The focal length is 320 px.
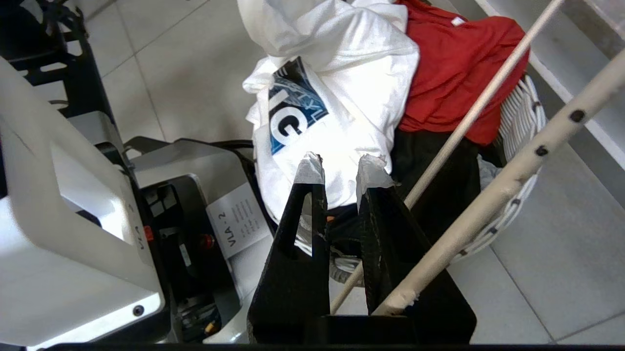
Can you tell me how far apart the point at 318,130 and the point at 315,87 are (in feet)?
0.20

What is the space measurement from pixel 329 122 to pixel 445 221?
0.594 ft

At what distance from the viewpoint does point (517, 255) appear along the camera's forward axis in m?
0.63

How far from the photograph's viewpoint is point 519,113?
15.27 inches

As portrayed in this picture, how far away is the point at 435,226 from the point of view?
14.54 inches

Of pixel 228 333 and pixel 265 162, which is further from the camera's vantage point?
pixel 228 333

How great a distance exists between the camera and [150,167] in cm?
62.1

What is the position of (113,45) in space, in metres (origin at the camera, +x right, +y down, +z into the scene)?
(-0.690, -0.455, 1.081)

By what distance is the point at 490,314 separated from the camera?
24.71 inches

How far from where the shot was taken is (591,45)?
1.491ft

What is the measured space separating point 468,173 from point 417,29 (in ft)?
0.61

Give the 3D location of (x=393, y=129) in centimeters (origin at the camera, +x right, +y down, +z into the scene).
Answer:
(9.5, -5.8, 38.3)

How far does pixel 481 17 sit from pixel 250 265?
0.70m

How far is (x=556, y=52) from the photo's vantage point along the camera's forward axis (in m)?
0.55

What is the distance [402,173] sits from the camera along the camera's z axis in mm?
404

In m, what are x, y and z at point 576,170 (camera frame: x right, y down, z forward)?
(0.518, -0.014, 0.619)

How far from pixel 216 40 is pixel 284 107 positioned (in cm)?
70.0

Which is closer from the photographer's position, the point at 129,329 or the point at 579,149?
the point at 129,329

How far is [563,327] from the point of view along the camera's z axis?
0.58 meters

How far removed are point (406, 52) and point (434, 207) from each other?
7.09 inches

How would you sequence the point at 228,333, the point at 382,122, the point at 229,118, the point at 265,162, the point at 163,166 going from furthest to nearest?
the point at 229,118
the point at 163,166
the point at 228,333
the point at 265,162
the point at 382,122

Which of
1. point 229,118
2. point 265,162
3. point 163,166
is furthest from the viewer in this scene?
point 229,118

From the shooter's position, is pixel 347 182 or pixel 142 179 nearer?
pixel 347 182
